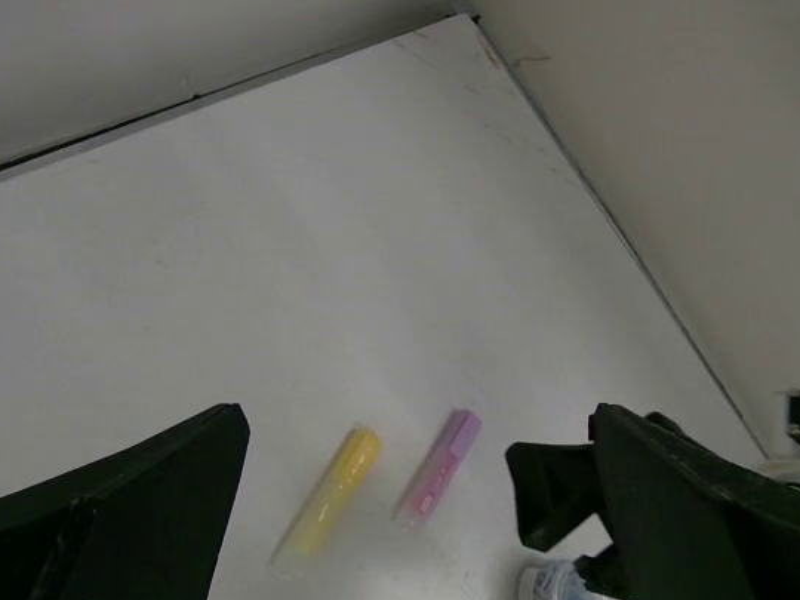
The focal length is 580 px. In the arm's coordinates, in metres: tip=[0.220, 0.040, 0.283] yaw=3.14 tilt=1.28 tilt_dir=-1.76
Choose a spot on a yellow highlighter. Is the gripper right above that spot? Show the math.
Yellow highlighter: pixel (307, 537)
Where the gripper would land: (204, 498)
Offset right in the image ~ 0.069 m
Offset up in the image ~ -0.024 m
Image right, in the arm's axes = (cos(yaw), sin(yaw)) = (cos(3.14), sin(3.14)) = (-1.000, 0.002)
Image up, in the arm's axes = (-sin(yaw), cos(yaw)) = (-0.002, -1.000)
Move = offset right * image right + offset up * image up = 0.069 * (-1.000, 0.002) + (-0.024) * (-0.002, -1.000) = (-0.069, 0.024) m
New position = tip + move = (0.220, 0.040) + (-0.069, 0.024) = (0.151, 0.064) m
Distance to move = sqrt((-0.069)**2 + 0.024**2) = 0.073 m
Lined up (within 0.02 m)? 0.073 >= 0.02, so no
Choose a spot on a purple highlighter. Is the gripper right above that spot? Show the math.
Purple highlighter: pixel (428, 485)
Where the gripper would land: (204, 498)
Offset right in the image ~ 0.163 m
Offset up in the image ~ 0.016 m
Image right, in the arm's axes = (cos(yaw), sin(yaw)) = (cos(3.14), sin(3.14)) = (-1.000, 0.002)
Image up, in the arm's axes = (-sin(yaw), cos(yaw)) = (-0.002, -1.000)
Move = offset right * image right + offset up * image up = 0.163 * (-1.000, 0.002) + 0.016 * (-0.002, -1.000) = (-0.163, -0.016) m
New position = tip + move = (0.220, 0.040) + (-0.163, -0.016) = (0.057, 0.024) m
Distance to move = sqrt((-0.163)**2 + (-0.016)**2) = 0.164 m
Lined up (within 0.02 m)? 0.164 >= 0.02, so no
